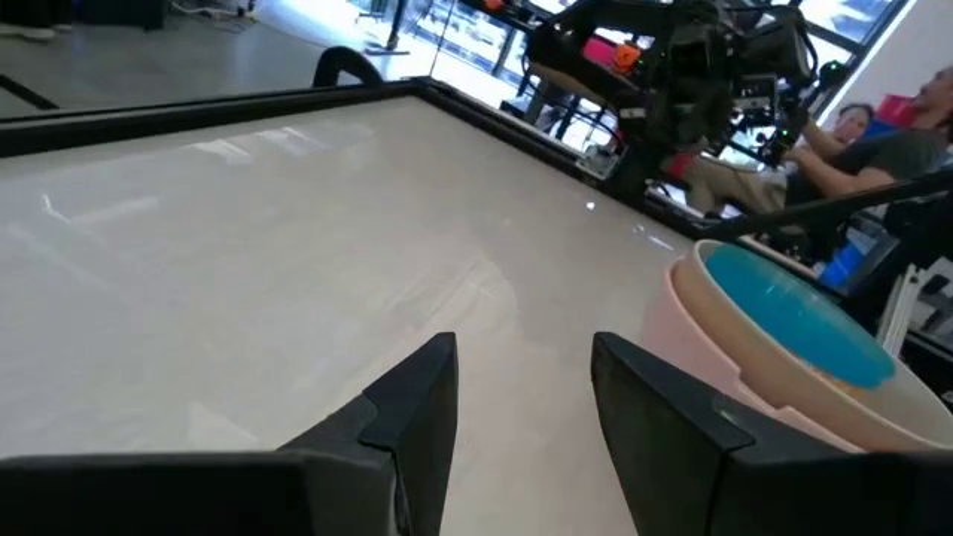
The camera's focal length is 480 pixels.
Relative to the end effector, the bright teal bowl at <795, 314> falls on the right.
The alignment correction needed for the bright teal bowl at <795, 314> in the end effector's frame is 22.6 centimeters to the right and 9.7 centimeters down.
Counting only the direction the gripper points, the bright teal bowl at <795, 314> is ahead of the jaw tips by 23.2 centimeters.
